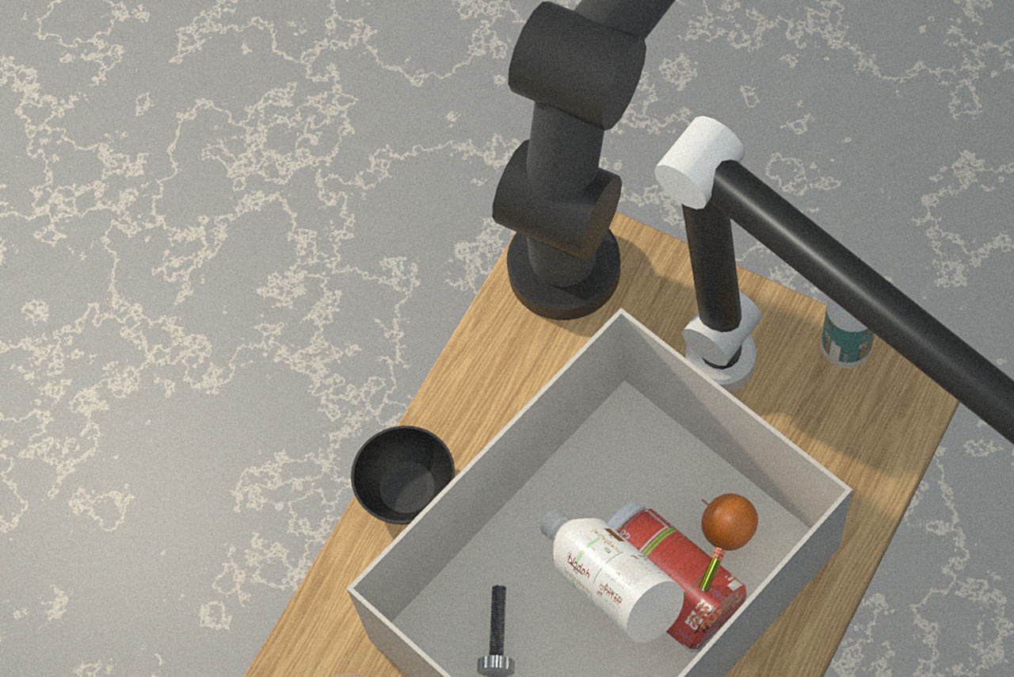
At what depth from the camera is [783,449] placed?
203.5cm

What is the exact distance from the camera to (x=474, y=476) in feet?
6.75

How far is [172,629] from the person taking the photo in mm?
2908

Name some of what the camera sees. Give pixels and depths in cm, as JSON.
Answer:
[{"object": "bowl", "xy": [401, 472], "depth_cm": 221.1}, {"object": "bottle", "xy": [613, 575], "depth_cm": 197.4}]

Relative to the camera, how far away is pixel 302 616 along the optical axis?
215.4 centimetres

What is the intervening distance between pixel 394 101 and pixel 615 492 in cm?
123.6

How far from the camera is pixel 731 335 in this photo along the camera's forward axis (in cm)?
212.6

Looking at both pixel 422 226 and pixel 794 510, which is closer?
pixel 794 510

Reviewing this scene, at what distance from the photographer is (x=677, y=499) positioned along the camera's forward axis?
2.18 meters

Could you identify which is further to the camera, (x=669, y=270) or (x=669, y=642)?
(x=669, y=270)

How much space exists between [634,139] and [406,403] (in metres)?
0.56

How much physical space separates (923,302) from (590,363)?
107.2cm

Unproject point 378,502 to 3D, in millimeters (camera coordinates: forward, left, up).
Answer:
(2192, 138, -176)

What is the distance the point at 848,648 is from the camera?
2.83m

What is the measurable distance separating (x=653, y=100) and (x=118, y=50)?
87.5cm

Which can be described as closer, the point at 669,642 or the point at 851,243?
the point at 669,642

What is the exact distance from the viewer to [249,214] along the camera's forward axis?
318.9 cm

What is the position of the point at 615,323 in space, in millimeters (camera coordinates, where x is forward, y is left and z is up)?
(2096, -111, 16)
